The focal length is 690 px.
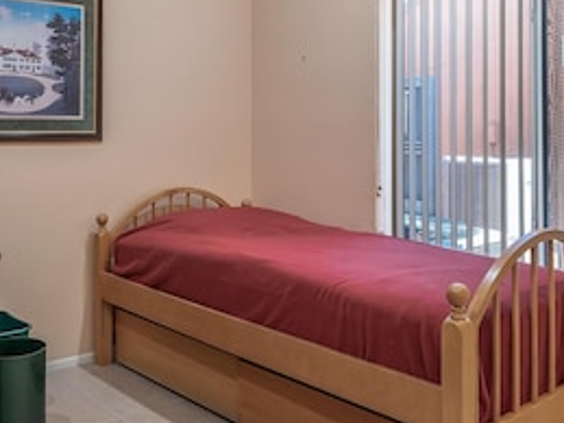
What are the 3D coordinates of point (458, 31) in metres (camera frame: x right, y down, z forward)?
(0.81, -0.84, 3.23)

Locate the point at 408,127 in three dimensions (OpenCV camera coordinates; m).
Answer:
(0.62, -0.43, 3.53)

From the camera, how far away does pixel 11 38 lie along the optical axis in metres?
3.12

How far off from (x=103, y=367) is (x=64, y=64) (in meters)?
1.55

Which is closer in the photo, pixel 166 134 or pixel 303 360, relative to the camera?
pixel 303 360

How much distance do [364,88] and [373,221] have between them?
2.27ft

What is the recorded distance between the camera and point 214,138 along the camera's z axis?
4086mm

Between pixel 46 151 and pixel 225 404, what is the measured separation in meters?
1.47

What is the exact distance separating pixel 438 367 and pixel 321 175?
188 centimetres

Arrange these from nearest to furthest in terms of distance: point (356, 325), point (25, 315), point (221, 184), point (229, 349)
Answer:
point (356, 325), point (229, 349), point (25, 315), point (221, 184)

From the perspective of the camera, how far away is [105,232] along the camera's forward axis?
3.59 metres

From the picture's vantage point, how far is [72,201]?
3479 mm

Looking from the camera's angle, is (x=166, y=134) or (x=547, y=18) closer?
(x=547, y=18)

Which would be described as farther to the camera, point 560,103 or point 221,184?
point 221,184

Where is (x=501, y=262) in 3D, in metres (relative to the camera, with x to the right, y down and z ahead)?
(0.67, 0.15, 2.28)

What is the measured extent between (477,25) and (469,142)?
53 centimetres

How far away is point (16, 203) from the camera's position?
128 inches

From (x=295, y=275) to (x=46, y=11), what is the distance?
179 cm

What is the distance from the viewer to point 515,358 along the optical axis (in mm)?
2285

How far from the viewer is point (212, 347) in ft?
10.0

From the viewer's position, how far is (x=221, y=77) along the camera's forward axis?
408 cm

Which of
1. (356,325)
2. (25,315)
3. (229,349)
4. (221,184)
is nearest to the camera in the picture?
(356,325)

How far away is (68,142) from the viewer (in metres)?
3.41
